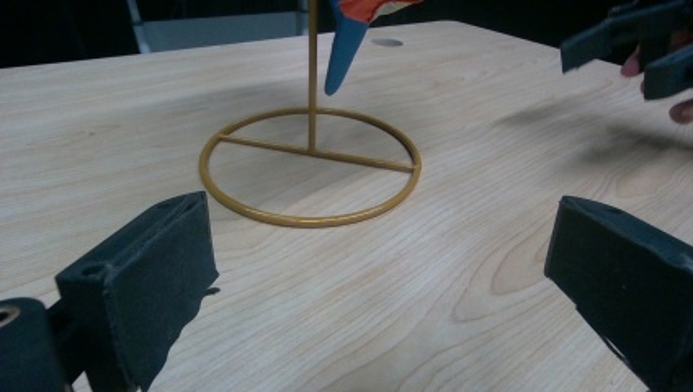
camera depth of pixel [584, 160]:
28.5 cm
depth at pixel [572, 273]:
7.5 cm
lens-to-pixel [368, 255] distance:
18.9 cm
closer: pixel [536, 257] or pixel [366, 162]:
pixel [536, 257]
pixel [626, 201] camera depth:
24.2 cm
